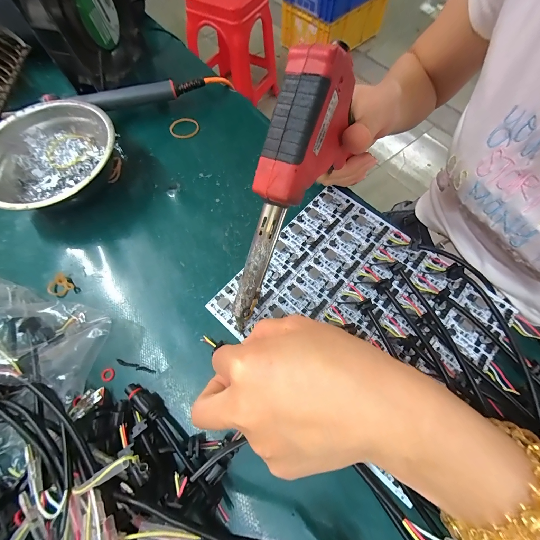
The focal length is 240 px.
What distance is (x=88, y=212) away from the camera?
24.1 cm

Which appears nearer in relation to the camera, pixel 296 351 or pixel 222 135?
pixel 296 351

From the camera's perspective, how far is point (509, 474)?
9.7 centimetres

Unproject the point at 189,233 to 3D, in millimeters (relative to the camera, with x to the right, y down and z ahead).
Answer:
(-79, -36, 241)

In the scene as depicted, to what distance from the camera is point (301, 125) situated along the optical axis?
133 mm

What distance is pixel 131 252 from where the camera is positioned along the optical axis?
231 millimetres

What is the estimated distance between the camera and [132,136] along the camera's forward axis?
299 mm

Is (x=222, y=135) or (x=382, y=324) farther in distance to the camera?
(x=222, y=135)

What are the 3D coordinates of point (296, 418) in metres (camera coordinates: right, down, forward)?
(0.012, 0.069, 0.113)

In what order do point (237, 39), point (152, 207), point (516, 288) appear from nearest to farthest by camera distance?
1. point (152, 207)
2. point (516, 288)
3. point (237, 39)

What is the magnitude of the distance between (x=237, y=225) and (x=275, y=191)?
105 millimetres

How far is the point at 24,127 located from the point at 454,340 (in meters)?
0.463

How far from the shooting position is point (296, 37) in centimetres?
156.4

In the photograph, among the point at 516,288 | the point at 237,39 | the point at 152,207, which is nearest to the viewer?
the point at 152,207

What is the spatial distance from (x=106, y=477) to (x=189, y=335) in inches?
3.73

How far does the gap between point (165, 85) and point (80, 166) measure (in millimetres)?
135

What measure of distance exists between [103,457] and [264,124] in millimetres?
339

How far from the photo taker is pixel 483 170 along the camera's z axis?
0.754 feet

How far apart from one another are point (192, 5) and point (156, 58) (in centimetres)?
118.9

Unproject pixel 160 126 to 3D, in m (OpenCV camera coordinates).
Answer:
(-0.138, -0.180, 0.305)

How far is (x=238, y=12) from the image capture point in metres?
1.040

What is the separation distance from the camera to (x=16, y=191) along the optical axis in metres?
0.242

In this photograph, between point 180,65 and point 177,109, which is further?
point 180,65
